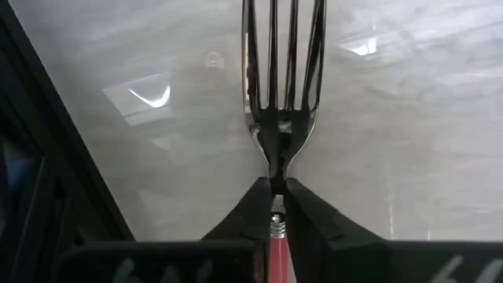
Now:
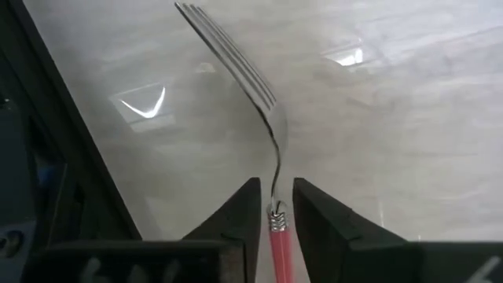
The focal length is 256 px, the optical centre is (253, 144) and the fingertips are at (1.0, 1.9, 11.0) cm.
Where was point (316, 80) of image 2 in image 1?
[333, 69]
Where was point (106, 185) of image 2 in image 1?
[93, 181]
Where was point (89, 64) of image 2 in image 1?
[69, 43]
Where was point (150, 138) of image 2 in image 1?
[147, 132]
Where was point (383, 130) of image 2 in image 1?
[406, 126]
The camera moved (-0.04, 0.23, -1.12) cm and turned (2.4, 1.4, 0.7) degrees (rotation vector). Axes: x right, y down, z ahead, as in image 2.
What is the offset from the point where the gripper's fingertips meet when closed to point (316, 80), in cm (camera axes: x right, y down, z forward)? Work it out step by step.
Same point in image 1: (333, 69)
Lens distortion: small
Without the rotation = (333, 69) rotated by (-2.4, -1.4, -0.7) degrees = (324, 80)
Disparity in x = 324 - 316 = 8 px, too small to triangulate
Depth ≈ 9.7 cm
Right of the camera = (x - centre x) × depth / focal length = (316 - 253) × 9.7 / 256 = 2.4 cm
Down from the camera = (y - centre y) × depth / focal length = (80 - 144) × 9.7 / 256 = -2.4 cm
Offset = (right, down, depth) - fingertips = (2.4, -2.4, 9.7) - (1.0, 1.9, 11.0) = (1.4, -4.3, -1.3) cm
Would the fingertips close on that exact spot? no
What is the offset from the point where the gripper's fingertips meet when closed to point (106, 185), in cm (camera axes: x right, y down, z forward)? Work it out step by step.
Same point in image 1: (93, 181)
Lens distortion: small
Without the rotation = (93, 181) rotated by (-2.4, -1.4, -0.7) degrees = (84, 195)
Disparity in x = 84 - 106 = -22 px
Pixels from centre = 84 - 253 = -169 px
Depth = (focal length × move right - pixels from centre × move ahead) / disparity = (256 × (-0.04) - (-169) × (-1.12)) / (-22) = (-10.24 - 189.28) / (-22) = -199.52 / (-22) = 9.1 cm
Right of the camera = (x - centre x) × depth / focal length = (106 - 253) × 9.1 / 256 = -5.2 cm
Down from the camera = (y - centre y) × depth / focal length = (185 - 144) × 9.1 / 256 = 1.5 cm
Offset = (right, down, depth) - fingertips = (-5.2, 1.5, 9.1) - (1.0, 1.9, 11.0) = (-6.2, -0.4, -1.9) cm
Would the fingertips close on that exact spot? no
